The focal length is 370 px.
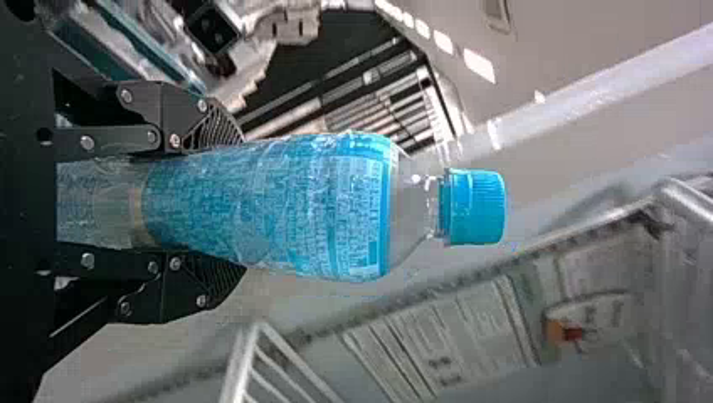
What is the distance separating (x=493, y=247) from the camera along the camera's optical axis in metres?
0.256

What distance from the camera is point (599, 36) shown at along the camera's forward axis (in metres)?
2.783

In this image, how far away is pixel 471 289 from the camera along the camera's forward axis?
277 millimetres

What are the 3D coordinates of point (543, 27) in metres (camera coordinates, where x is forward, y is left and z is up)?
(3.237, -1.624, 1.542)

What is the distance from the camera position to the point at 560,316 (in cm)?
29.2

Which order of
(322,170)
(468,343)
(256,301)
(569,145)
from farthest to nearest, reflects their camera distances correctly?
(468,343) → (256,301) → (569,145) → (322,170)

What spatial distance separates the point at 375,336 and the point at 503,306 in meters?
0.105

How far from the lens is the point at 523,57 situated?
3608 mm

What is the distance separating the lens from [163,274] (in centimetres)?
12.5

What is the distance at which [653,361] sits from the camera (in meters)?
0.335

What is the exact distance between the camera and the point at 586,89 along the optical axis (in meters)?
0.222

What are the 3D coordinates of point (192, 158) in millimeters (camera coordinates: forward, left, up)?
(137, 64, 15)

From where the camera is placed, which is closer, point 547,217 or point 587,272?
point 547,217

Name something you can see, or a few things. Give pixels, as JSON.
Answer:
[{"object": "blue bottle", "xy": [278, 205]}]

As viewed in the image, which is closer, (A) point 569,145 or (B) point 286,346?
(A) point 569,145

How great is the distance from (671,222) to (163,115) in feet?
0.892

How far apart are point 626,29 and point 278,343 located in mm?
3303

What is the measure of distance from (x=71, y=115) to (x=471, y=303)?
0.269 m
